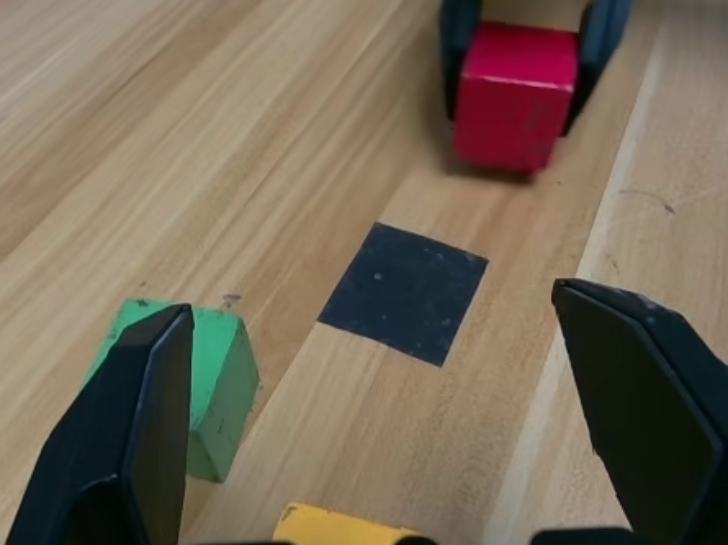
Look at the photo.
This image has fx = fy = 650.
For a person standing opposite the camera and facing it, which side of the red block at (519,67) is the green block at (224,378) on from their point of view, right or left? Right
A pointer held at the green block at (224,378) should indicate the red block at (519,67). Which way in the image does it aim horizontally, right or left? Right
